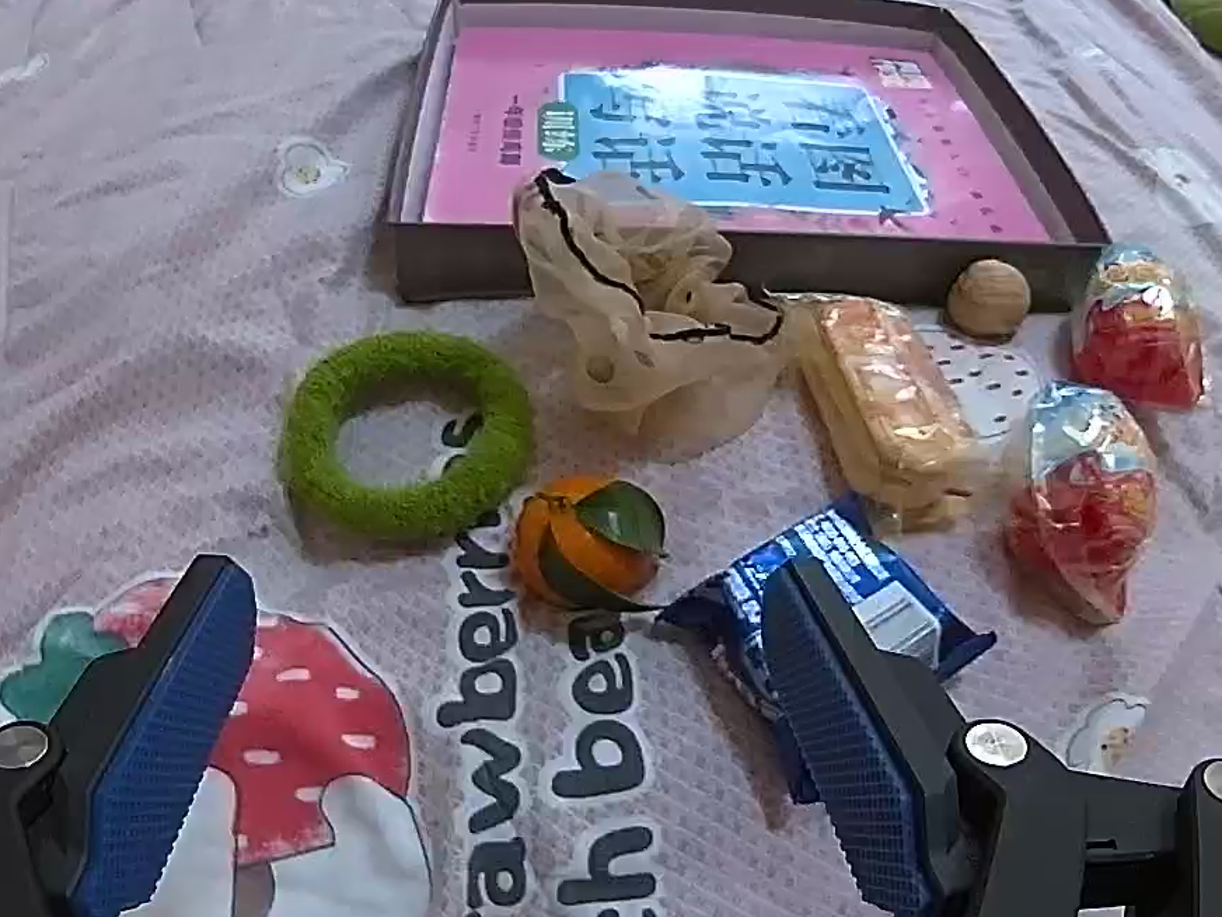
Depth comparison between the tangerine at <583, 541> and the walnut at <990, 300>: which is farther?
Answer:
The walnut is the more distant one.
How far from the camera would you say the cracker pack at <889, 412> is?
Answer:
Close to 23.7cm.
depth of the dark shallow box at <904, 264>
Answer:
It's about 30.7cm away.
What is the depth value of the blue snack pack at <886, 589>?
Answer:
The blue snack pack at <886, 589> sits about 20.0cm away.
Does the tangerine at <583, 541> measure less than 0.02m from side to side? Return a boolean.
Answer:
False
